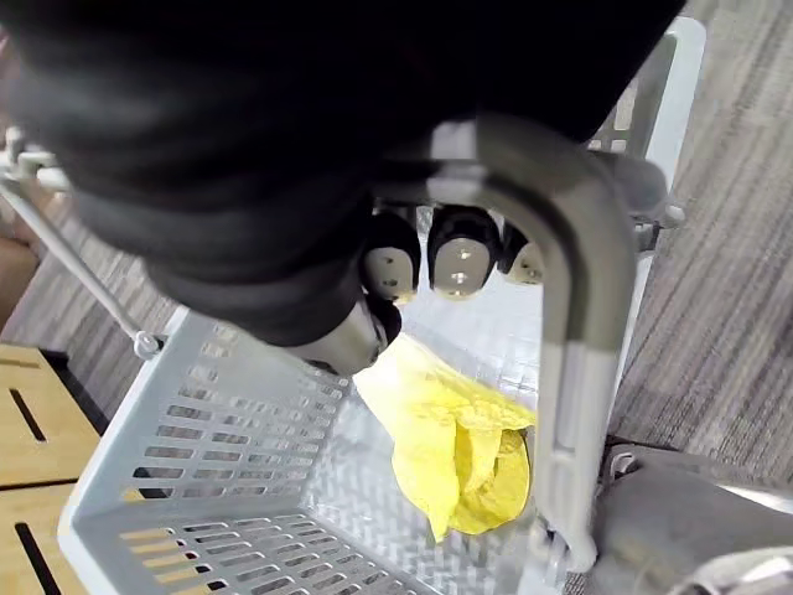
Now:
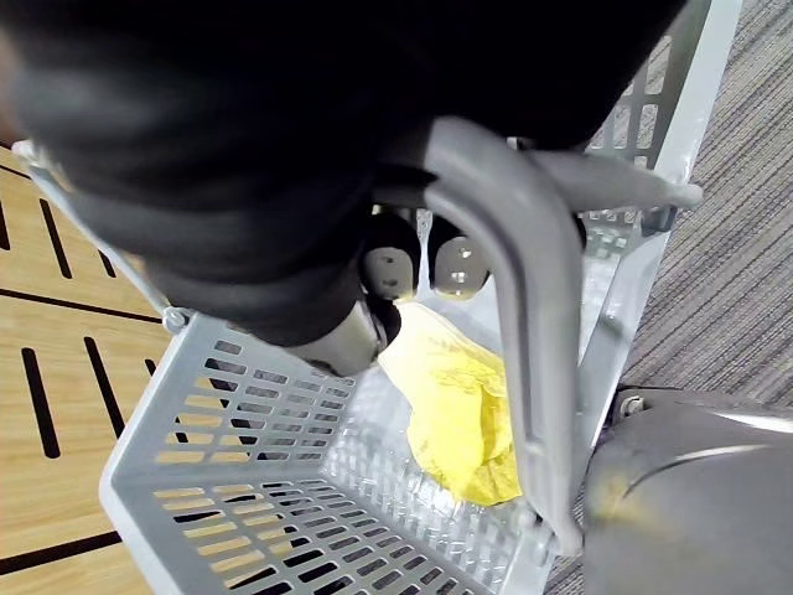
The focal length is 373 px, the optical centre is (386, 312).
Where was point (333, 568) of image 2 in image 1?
out of view
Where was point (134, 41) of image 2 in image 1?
on the gripper
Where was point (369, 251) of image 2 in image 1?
on the gripper
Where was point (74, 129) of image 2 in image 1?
on the gripper
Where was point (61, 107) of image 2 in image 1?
on the gripper
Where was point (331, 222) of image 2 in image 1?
on the gripper
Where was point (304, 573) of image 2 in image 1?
out of view
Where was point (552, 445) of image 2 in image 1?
on the gripper
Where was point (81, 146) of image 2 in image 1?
on the gripper
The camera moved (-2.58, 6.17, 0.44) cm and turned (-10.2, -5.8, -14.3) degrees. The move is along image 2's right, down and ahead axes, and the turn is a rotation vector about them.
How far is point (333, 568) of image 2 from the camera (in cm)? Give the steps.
In image 1: out of view, so can't triangulate
Depth ≈ 27.5 cm
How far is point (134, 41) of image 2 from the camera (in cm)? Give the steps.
In image 1: it moves with the camera, so can't triangulate
Depth ≈ 3.7 cm
